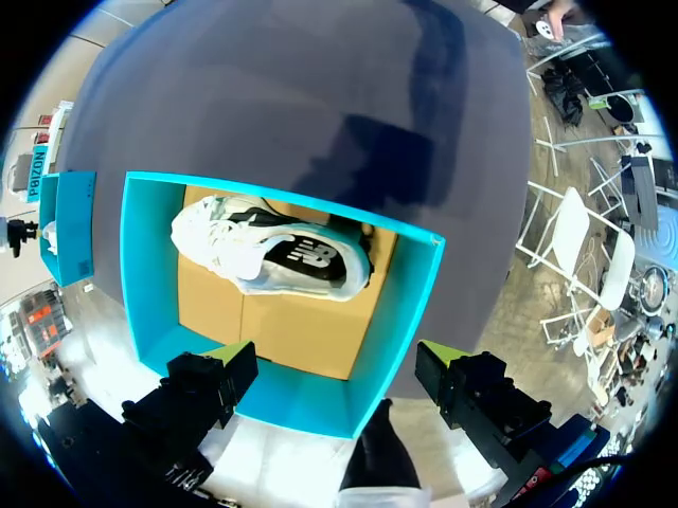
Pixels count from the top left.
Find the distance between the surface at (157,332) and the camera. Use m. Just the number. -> 0.290
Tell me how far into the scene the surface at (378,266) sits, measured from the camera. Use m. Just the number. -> 0.328
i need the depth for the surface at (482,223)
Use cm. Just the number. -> 31.5
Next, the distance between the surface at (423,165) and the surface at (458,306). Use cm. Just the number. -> 24.4
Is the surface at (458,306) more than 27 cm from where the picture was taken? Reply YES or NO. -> YES
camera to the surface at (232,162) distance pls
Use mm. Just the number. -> 301
